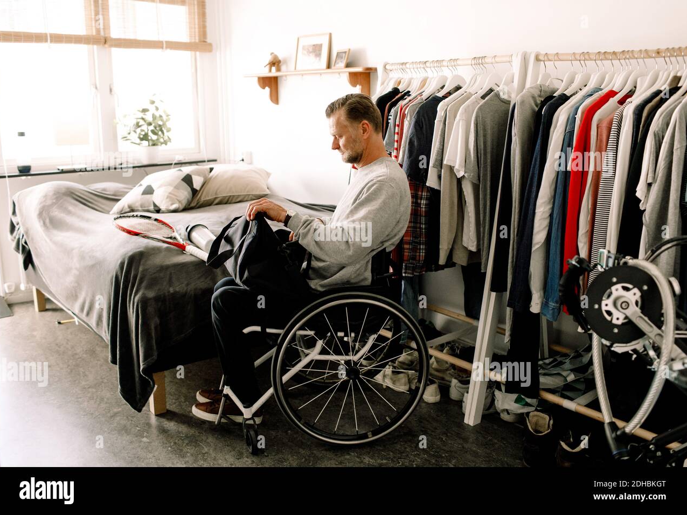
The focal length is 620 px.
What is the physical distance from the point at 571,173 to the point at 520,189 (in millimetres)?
215

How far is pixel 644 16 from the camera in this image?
7.41 ft

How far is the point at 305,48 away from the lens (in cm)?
375

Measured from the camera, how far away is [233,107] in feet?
15.0

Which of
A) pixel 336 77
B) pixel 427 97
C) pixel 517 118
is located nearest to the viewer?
pixel 517 118

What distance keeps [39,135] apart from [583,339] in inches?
134

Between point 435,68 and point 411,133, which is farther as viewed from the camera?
point 435,68

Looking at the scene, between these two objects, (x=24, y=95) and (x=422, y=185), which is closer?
(x=422, y=185)

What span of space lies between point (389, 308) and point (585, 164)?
81 centimetres

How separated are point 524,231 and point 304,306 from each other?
0.83m

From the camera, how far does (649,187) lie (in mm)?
1883

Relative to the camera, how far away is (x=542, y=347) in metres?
2.61

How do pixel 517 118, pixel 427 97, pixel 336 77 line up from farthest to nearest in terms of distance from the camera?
pixel 336 77 → pixel 427 97 → pixel 517 118

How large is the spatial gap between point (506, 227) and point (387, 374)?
0.92m

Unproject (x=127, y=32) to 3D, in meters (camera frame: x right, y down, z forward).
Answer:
(-1.44, -1.50, 4.13)

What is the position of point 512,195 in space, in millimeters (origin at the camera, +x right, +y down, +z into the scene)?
(622, -229, 2282)

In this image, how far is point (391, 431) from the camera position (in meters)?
2.36

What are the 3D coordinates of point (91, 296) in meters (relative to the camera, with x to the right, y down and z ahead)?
(-1.10, 0.17, 2.70)

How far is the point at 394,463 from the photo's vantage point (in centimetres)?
225

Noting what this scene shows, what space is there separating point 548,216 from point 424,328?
1.04 meters

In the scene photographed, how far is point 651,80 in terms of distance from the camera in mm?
2072

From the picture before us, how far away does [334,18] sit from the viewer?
358 centimetres

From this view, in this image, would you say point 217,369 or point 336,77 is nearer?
point 217,369
